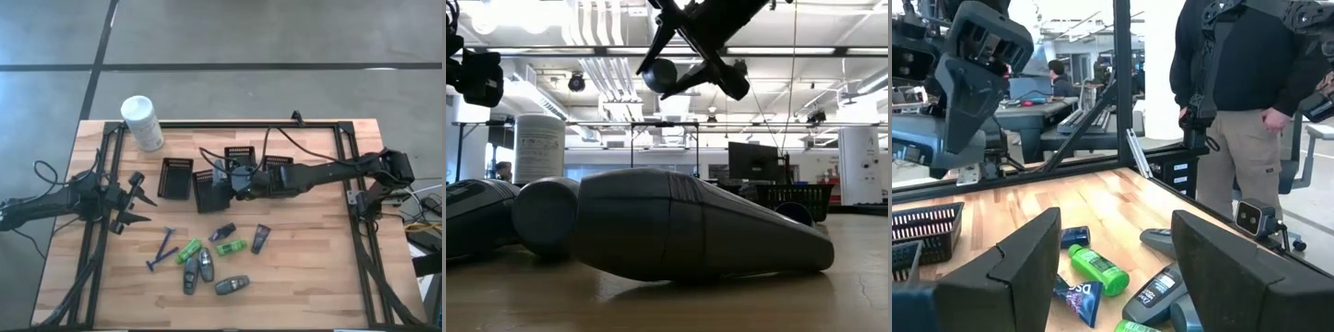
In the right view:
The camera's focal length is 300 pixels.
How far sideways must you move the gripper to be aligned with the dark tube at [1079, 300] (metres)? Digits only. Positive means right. -0.022
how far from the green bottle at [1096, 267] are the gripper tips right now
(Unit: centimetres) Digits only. 28.3
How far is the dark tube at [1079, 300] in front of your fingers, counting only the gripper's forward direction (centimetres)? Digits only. 16.0
